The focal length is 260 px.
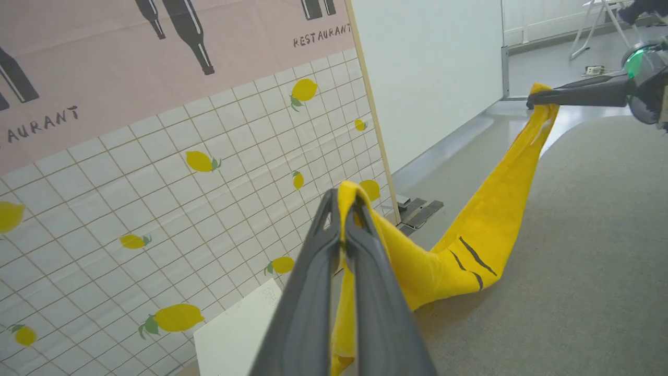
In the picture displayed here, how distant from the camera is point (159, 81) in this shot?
1.467 ft

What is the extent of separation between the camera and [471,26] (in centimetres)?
119.6

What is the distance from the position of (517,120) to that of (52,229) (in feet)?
5.716

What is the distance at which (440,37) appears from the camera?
1.090 m

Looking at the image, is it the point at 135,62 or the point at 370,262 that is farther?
the point at 135,62

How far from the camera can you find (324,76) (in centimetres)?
62.7

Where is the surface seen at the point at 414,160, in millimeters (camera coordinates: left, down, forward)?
(-375, -84, 1173)

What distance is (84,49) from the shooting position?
0.382 m

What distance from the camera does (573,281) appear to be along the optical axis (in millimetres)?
233

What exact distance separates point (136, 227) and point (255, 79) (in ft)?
1.236

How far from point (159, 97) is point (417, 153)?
1008mm

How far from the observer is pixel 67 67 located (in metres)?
0.374

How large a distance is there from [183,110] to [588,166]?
0.696 m

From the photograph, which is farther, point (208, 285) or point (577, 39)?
point (577, 39)

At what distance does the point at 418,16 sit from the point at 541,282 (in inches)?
41.82

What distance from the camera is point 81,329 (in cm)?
45.4

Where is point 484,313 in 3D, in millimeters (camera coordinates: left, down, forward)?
(-147, 131, 241)

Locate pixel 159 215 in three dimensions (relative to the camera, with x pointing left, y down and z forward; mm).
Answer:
(341, 73, 491)

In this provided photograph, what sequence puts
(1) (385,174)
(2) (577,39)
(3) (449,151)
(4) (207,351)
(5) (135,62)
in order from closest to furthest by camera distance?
(5) (135,62) → (4) (207,351) → (1) (385,174) → (3) (449,151) → (2) (577,39)

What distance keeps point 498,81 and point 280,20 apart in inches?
55.97

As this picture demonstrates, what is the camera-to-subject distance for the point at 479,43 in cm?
125.7

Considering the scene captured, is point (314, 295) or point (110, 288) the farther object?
point (110, 288)

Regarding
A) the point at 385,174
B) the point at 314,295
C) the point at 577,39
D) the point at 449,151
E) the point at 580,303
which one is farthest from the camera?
the point at 577,39
